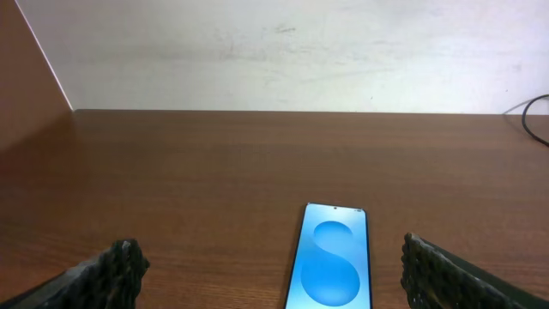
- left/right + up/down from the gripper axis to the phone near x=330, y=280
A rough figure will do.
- Right 5 cm, then down 15 cm.
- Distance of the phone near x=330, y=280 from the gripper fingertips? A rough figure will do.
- About 19 cm.
